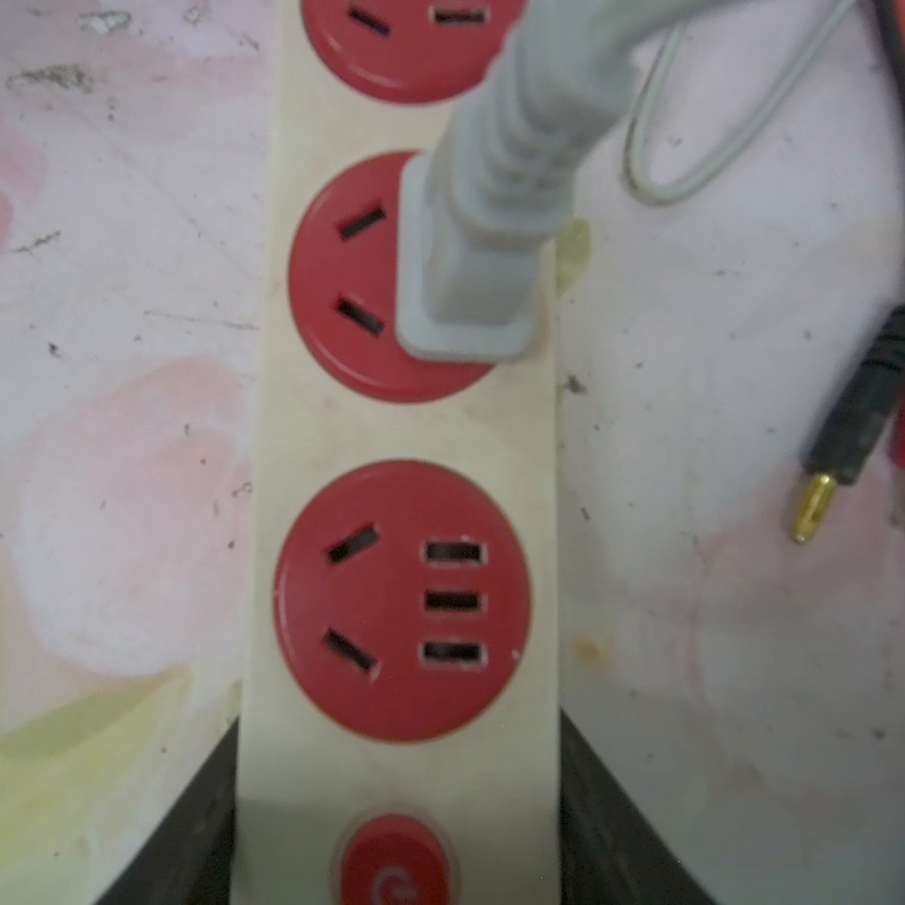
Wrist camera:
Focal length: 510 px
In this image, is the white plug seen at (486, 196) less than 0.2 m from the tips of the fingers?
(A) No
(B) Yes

B

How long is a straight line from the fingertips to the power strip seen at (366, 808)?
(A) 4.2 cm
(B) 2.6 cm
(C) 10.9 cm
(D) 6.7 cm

B

